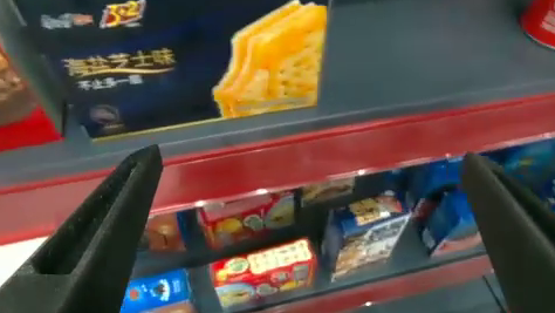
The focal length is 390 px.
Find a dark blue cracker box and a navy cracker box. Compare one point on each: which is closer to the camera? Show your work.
Dark blue cracker box: pixel (367, 224), depth ≈ 42.4 cm
Navy cracker box: pixel (182, 46), depth ≈ 17.3 cm
Depths: 17.3 < 42.4
Closer: navy cracker box
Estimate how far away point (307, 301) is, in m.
0.51
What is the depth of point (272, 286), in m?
0.49
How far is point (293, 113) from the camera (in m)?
0.22
